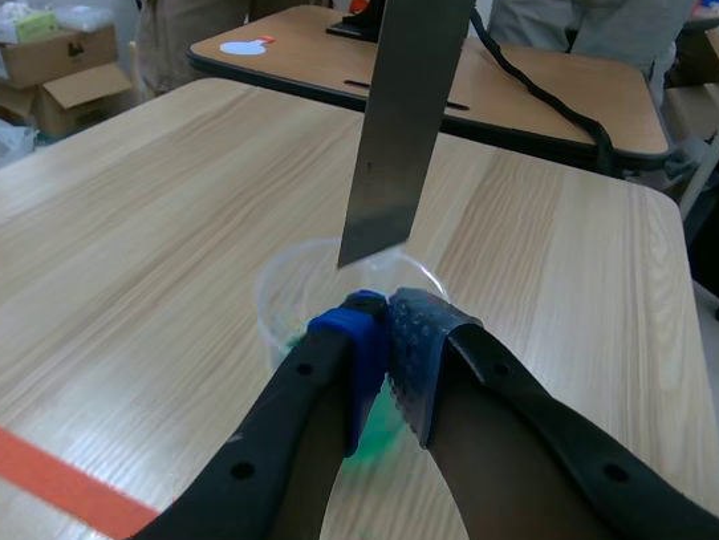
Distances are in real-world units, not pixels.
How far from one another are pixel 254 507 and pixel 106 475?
0.233m

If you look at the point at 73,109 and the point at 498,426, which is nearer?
the point at 498,426

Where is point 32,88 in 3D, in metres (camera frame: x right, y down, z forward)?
(-1.136, -0.632, 1.793)

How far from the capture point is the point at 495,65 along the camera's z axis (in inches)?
33.40

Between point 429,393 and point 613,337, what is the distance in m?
0.314

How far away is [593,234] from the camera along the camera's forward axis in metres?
0.483

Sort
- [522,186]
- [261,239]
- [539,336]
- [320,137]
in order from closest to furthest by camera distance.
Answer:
[539,336], [261,239], [522,186], [320,137]

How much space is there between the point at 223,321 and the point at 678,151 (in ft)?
5.576

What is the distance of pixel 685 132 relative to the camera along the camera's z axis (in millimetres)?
1653

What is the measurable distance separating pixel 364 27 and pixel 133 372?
79.6 cm

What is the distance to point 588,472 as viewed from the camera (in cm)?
6.6

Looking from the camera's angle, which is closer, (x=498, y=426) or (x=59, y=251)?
(x=498, y=426)

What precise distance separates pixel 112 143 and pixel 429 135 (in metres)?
0.439

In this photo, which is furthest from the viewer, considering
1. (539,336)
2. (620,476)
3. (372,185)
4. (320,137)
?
(320,137)

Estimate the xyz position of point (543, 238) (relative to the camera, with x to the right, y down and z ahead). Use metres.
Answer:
(0.162, -0.028, 0.467)

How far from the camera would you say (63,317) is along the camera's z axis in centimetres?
33.2

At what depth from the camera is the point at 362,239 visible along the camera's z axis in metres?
0.218

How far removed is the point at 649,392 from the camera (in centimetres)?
33.4

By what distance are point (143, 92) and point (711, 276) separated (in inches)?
59.66

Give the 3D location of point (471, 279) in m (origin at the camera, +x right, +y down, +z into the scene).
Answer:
(0.087, 0.007, 0.407)

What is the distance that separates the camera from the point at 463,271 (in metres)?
0.414

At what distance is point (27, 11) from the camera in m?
1.769

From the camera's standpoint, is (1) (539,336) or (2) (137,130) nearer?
(1) (539,336)
